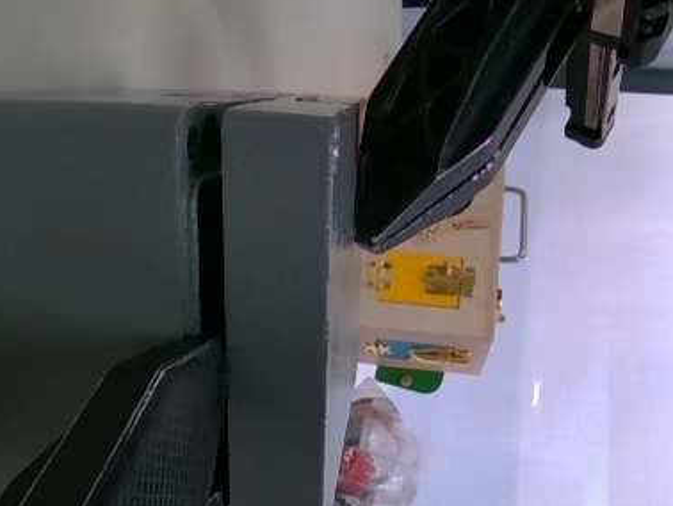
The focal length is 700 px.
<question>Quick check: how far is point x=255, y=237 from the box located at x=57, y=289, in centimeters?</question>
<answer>3.0 cm</answer>
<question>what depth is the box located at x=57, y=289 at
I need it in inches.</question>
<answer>4.0 in</answer>
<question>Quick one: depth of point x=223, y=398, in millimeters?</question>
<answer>99 mm</answer>
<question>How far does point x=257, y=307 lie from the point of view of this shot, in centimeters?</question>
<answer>9.5 cm</answer>
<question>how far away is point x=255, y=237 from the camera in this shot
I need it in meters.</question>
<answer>0.096 m</answer>
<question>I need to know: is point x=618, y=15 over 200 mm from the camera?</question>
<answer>no</answer>
